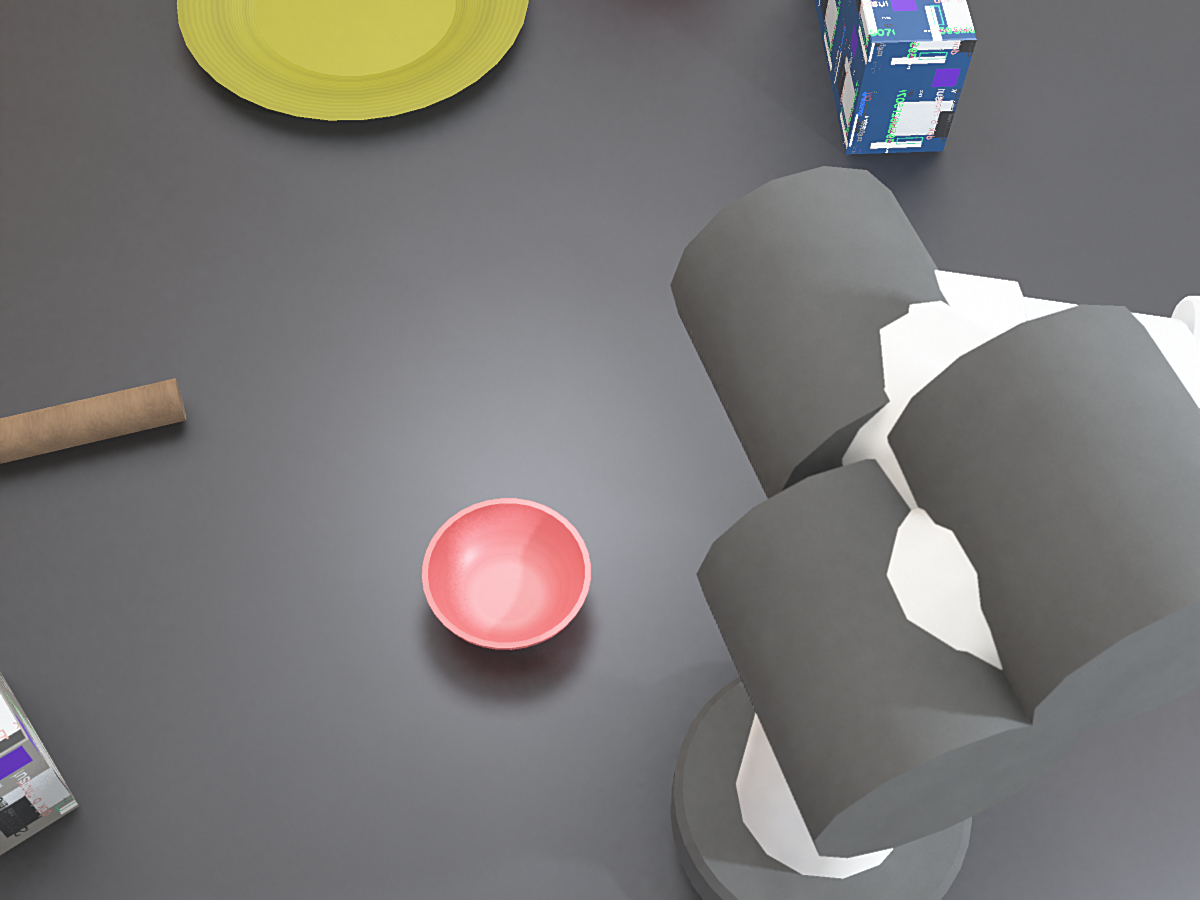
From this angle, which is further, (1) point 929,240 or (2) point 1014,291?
(1) point 929,240

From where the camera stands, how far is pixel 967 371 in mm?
568

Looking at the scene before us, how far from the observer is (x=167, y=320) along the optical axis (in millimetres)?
940

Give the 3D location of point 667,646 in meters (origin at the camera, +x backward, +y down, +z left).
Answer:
(-0.835, 0.104, -0.036)

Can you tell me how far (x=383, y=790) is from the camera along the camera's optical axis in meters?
0.789

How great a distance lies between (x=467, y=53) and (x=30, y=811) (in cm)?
56.0

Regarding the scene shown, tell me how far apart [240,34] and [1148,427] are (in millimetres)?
725

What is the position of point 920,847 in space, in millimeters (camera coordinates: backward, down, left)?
(-744, 188, -152)

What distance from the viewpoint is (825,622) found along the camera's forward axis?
585mm

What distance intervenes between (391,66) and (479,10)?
0.075 m

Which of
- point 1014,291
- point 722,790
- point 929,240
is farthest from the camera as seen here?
point 929,240

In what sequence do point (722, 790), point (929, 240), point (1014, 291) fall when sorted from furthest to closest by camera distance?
1. point (929, 240)
2. point (722, 790)
3. point (1014, 291)

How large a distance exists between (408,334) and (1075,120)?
18.48 inches

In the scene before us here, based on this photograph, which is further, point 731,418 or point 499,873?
point 499,873

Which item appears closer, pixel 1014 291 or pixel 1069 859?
pixel 1014 291

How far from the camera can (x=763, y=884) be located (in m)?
0.733

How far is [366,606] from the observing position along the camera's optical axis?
0.843 m

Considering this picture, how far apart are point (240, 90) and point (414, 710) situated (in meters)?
0.446

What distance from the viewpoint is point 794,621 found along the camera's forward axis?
59.2 centimetres

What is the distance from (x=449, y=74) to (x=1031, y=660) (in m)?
0.640

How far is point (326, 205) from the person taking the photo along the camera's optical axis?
3.252 feet

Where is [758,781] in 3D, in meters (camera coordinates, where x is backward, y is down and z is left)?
(-0.699, 0.148, -0.071)

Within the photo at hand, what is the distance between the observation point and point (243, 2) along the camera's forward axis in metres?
1.077
